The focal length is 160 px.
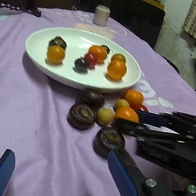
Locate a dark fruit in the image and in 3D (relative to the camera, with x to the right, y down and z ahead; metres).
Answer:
(110, 141), at (0.016, 0.053, 0.190)

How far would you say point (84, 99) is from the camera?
22.8cm

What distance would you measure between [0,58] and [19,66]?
50 millimetres

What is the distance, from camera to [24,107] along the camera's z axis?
20.2 cm

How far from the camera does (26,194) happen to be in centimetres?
12.1

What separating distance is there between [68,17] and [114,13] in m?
0.844

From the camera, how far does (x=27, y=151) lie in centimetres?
15.8

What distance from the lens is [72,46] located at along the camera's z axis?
1.245ft

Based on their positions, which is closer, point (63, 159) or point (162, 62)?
point (63, 159)

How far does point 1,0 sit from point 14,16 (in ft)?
0.306

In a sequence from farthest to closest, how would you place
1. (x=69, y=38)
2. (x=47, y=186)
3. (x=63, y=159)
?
(x=69, y=38) → (x=63, y=159) → (x=47, y=186)

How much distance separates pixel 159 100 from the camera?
0.343 m

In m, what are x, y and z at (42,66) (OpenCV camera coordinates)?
(-0.087, -0.051, 0.232)

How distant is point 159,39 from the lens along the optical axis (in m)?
1.704

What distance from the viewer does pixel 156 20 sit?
148.6 cm

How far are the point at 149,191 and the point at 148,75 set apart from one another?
379mm

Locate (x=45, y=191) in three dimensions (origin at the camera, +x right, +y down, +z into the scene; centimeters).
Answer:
(-4.9, 9.5, 13.2)

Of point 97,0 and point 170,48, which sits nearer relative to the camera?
point 97,0
